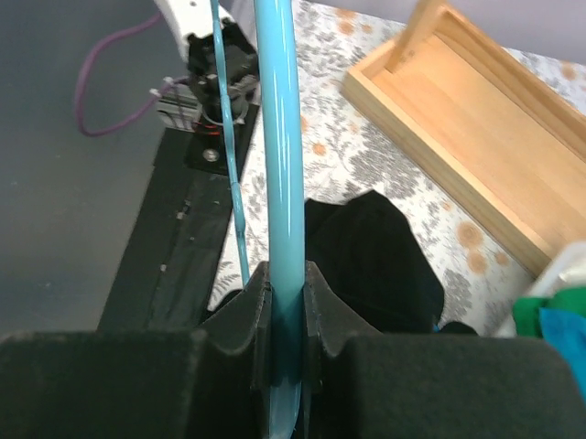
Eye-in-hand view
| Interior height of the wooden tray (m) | 0.053 |
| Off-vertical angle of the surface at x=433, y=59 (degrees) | 89 |
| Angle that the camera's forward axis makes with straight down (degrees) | 20 |
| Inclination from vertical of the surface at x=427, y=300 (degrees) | 81 |
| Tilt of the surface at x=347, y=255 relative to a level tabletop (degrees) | 25 |
